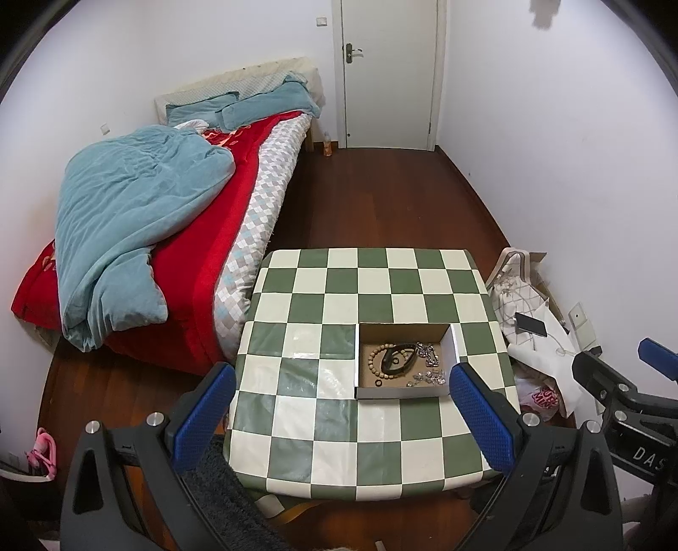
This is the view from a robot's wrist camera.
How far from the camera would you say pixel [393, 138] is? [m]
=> 2.2 metres
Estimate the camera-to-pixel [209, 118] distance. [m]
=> 1.6 metres
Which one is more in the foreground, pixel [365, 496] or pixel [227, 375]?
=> Pixel [227, 375]
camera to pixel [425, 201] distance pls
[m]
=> 1.6 metres
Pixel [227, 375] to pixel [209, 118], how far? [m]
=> 2.3 metres
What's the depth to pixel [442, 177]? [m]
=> 1.9 metres
